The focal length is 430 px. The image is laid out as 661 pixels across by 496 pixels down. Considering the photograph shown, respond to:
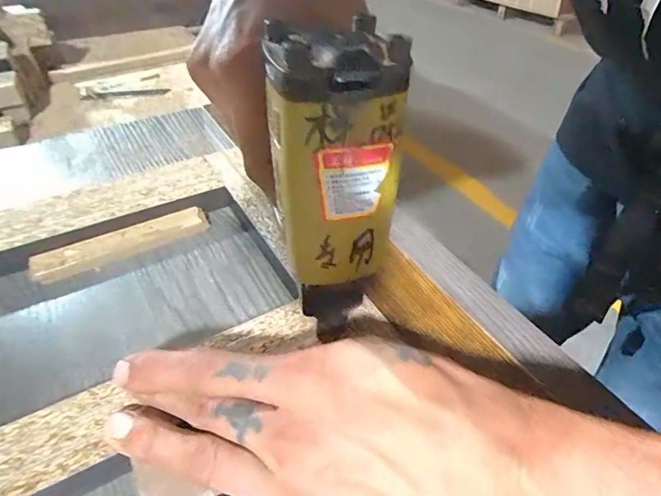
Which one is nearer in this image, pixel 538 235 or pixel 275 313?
pixel 275 313

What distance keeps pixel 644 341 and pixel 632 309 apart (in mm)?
34

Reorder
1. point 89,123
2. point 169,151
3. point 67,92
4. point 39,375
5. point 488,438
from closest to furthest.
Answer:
point 488,438 < point 39,375 < point 169,151 < point 89,123 < point 67,92

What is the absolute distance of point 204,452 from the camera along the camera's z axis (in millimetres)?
164

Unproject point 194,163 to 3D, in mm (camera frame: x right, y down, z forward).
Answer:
(-111, -68, 349)

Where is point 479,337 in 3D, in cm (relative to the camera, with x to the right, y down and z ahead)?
(8.2, 4.9, 23.5)

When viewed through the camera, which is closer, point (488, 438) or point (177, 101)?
point (488, 438)

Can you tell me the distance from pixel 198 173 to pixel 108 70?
15.14 inches

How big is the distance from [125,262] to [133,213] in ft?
0.116

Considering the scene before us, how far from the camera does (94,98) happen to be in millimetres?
532

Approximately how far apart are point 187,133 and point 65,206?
0.164m

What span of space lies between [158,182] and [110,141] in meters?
0.134

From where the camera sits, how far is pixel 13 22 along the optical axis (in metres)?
0.530

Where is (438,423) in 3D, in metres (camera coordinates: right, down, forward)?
(0.036, 0.059, 0.145)

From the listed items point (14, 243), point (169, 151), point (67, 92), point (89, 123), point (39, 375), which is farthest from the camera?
point (67, 92)

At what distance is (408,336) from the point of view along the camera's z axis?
0.772ft

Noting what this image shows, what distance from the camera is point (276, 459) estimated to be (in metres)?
0.153

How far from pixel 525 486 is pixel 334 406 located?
64 millimetres

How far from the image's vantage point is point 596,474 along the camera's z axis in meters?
0.129

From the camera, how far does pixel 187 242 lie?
1.026 ft

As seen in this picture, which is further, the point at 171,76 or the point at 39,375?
the point at 171,76

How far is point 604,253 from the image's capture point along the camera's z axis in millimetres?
458

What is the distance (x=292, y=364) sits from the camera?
0.166 m
